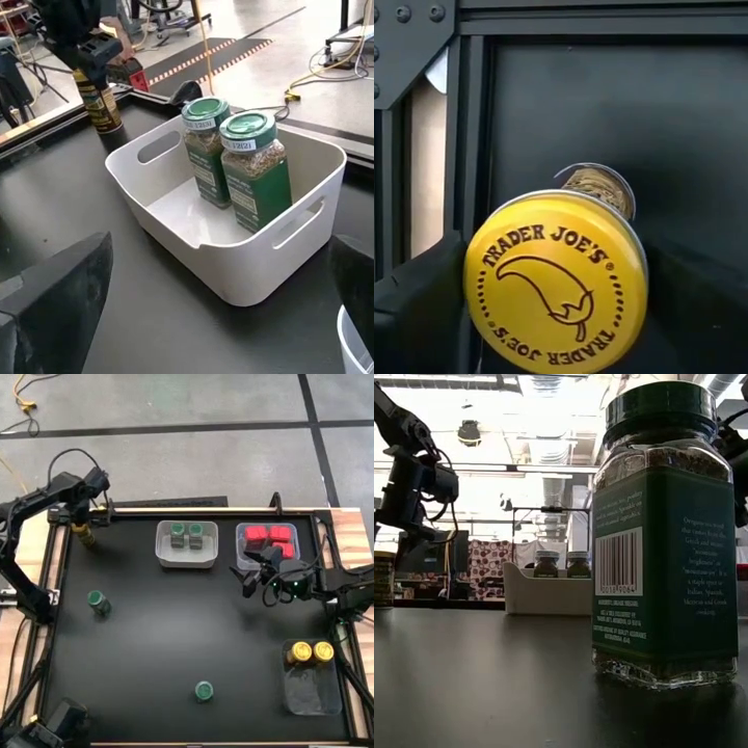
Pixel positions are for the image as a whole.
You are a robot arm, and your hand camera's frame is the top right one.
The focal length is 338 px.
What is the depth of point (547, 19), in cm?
16.0
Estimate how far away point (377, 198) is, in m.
0.210
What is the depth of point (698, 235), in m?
0.173
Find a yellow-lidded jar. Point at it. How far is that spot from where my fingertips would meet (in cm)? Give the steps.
Where the fingertips would meet: pixel (551, 249), depth ≈ 11.0 cm
Yellow-lidded jar: pixel (556, 282), depth ≈ 8.2 cm
Forward = object depth - fingertip depth = 8.2 - 11.0 = -2.8 cm
Right of the fingertips ≈ -0.1 cm
Down from the fingertips ≈ 0.3 cm
Straight-line distance = √(forward² + right² + down²) = √((-2.8)² + (-0.1)² + 0.3²) = 2.8 cm
